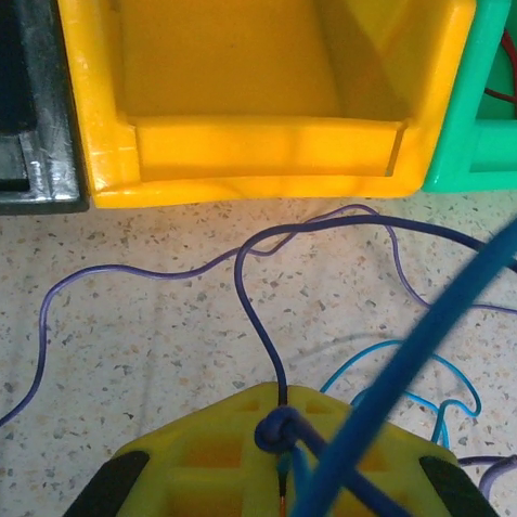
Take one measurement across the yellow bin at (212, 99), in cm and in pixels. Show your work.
Physical span ≈ 11.9 cm
Edges: (76, 102), (447, 102)
Span in pixels = 447 − 76 = 371 px
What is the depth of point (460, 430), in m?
0.168
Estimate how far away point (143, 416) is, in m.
0.143
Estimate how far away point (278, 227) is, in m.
0.177
